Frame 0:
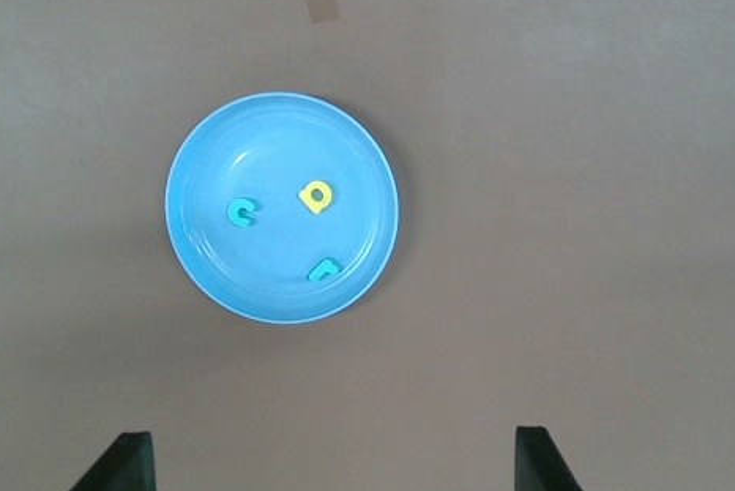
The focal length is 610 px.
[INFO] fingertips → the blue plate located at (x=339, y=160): 14.8 inches.
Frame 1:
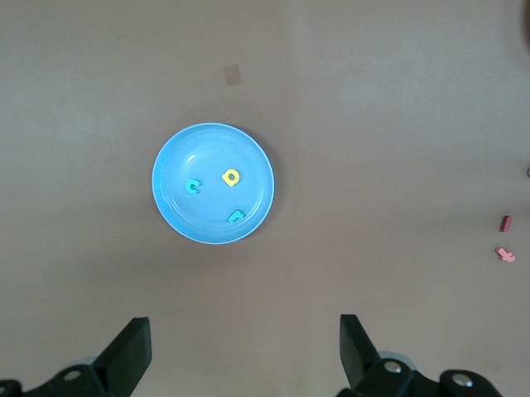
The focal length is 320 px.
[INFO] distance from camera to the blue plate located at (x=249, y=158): 20.6 inches.
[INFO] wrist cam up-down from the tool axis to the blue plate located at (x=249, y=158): 4.0 inches up.
